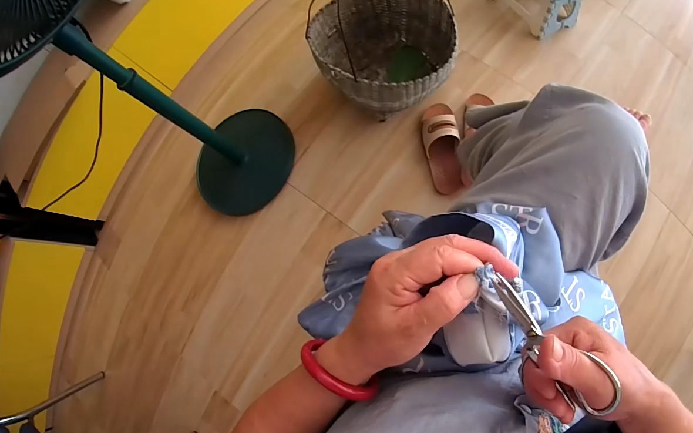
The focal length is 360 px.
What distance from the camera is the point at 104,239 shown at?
3.600ft

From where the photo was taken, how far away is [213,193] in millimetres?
973

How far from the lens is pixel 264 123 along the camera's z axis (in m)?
0.983

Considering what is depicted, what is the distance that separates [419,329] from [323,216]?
72.9cm

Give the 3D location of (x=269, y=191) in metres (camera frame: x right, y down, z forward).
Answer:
(-0.207, -0.070, 0.946)

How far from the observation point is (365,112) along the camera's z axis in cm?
93.6

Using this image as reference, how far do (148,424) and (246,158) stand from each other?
2.971ft

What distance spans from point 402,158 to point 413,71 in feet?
0.868

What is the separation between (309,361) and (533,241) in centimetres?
20.8

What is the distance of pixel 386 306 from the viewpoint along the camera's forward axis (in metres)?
0.221

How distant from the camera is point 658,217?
2.371ft

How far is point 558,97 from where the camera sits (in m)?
0.333

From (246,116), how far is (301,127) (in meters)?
0.176

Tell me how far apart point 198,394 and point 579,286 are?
1021 mm

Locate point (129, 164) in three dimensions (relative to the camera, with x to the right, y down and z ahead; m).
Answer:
(-0.797, -0.222, 1.133)

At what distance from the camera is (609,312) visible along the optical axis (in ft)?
1.014

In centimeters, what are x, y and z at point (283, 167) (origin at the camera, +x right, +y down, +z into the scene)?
(-16.9, -13.4, 94.8)

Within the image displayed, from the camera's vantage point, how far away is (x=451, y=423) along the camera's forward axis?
21.6 centimetres
